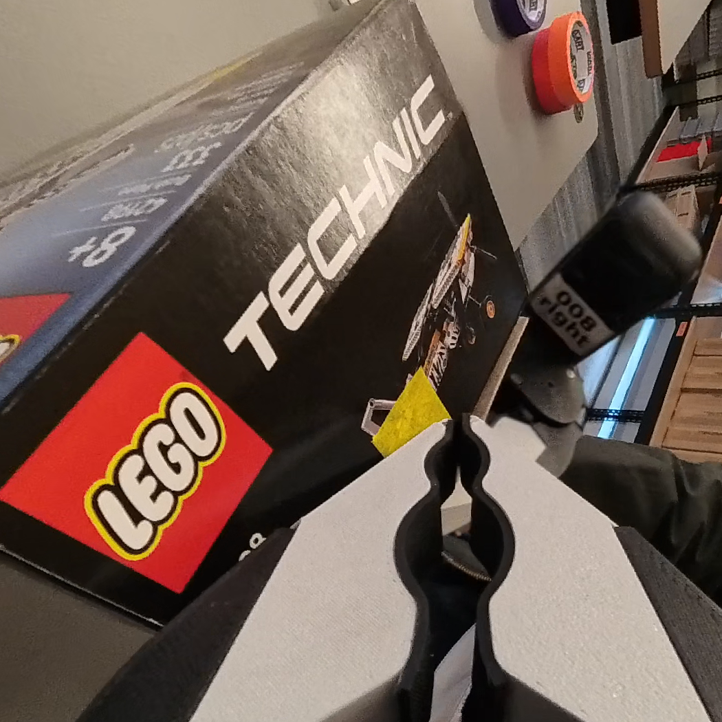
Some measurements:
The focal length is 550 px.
- Is the black toy-brick box at (202, 272) farther from the camera than the orange tape roll at (562, 62), or is it the other way around?
- The orange tape roll
- Length of the straight line joining the orange tape roll at (562, 62) and the black toy-brick box at (202, 272)? Round it.
- 30 in
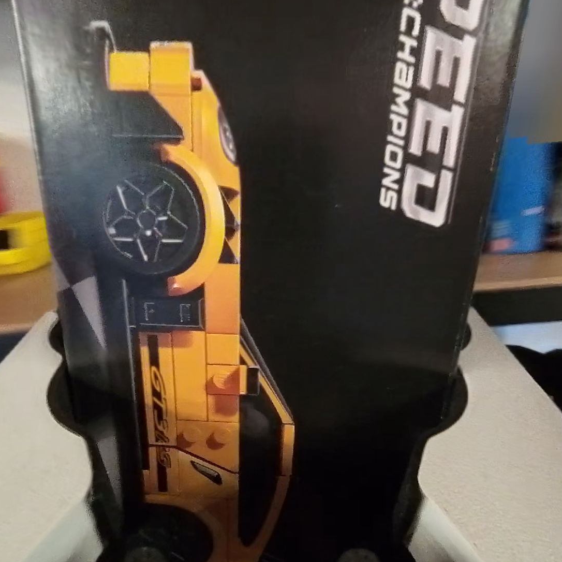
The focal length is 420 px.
- Is the spot at (60, 538) farther from the camera than the blue box at (521, 197), or is it the other way around?
- The blue box at (521, 197)
- Length of the straight line joining the spot at (196, 547) and the blue box at (521, 197)? Round it.
- 30 in
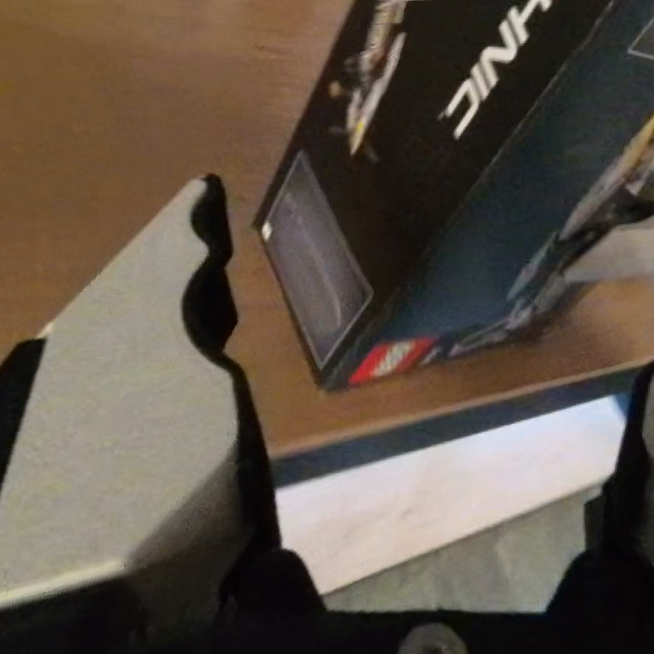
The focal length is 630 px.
- Is the spot at (406, 137) farther from the camera than the spot at (269, 312), or is it the other way around?
- The spot at (269, 312)
- Length of the straight line joining the spot at (102, 419) and the spot at (538, 533)? Round it.
- 44 in
